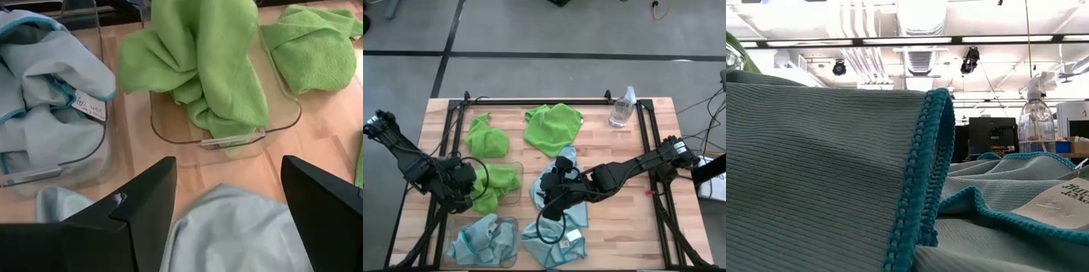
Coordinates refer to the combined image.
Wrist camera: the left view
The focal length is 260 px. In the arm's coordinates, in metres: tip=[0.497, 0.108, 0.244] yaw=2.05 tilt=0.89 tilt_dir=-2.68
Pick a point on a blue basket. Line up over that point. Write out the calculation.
Blue basket: pixel (38, 174)
Where the gripper would land: (216, 239)
Error right in the image ≈ -0.176 m
Error up in the image ≈ 0.047 m
Image right, in the arm's axes = (cos(yaw), sin(yaw)) = (cos(2.05), sin(2.05)) = (-0.461, 0.887)
Image up, in the arm's axes = (-sin(yaw), cos(yaw)) = (-0.887, -0.461)
Move = error right · image right + error up · image up = -0.176 · (-0.461, 0.887) + 0.047 · (-0.887, -0.461) = (0.039, -0.178) m
Goal = tip + move = (0.497, 0.108) + (0.039, -0.178) = (0.536, -0.070) m
Distance to move = √(0.039² + (-0.178)²) = 0.182 m
Lined up before moving (within 0.02 m)? 0.182 ≥ 0.02, so no
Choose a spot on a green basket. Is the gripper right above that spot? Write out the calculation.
Green basket: pixel (221, 127)
Where the gripper would land: (216, 239)
Error right in the image ≈ 0.008 m
Error up in the image ≈ 0.143 m
Image right, in the arm's axes = (cos(yaw), sin(yaw)) = (cos(2.05), sin(2.05)) = (-0.461, 0.887)
Image up, in the arm's axes = (-sin(yaw), cos(yaw)) = (-0.887, -0.461)
Move = error right · image right + error up · image up = 0.008 · (-0.461, 0.887) + 0.143 · (-0.887, -0.461) = (-0.131, -0.059) m
Goal = tip + move = (0.497, 0.108) + (-0.131, -0.059) = (0.366, 0.049) m
Distance to move = √((-0.131)² + (-0.059)²) = 0.144 m
Lined up (within 0.02 m)? 0.144 ≥ 0.02, so no
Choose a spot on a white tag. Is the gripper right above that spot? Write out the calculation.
White tag: pixel (90, 107)
Where the gripper would land: (216, 239)
Error right in the image ≈ -0.166 m
Error up in the image ≈ 0.155 m
Image right, in the arm's axes = (cos(yaw), sin(yaw)) = (cos(2.05), sin(2.05)) = (-0.461, 0.887)
Image up, in the arm's axes = (-sin(yaw), cos(yaw)) = (-0.887, -0.461)
Move = error right · image right + error up · image up = -0.166 · (-0.461, 0.887) + 0.155 · (-0.887, -0.461) = (-0.061, -0.219) m
Goal = tip + move = (0.497, 0.108) + (-0.061, -0.219) = (0.436, -0.111) m
Distance to move = √((-0.061)² + (-0.219)²) = 0.227 m
Lined up (within 0.02 m)? 0.227 ≥ 0.02, so no
